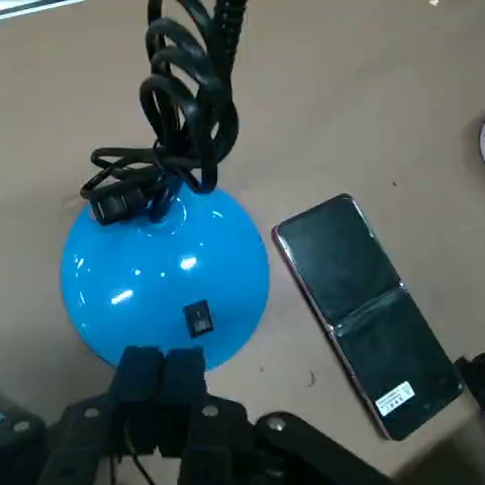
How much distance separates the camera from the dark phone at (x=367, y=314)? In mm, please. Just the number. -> 281
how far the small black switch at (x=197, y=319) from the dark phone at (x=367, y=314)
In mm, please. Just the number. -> 135
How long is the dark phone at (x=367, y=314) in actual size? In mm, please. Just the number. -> 169
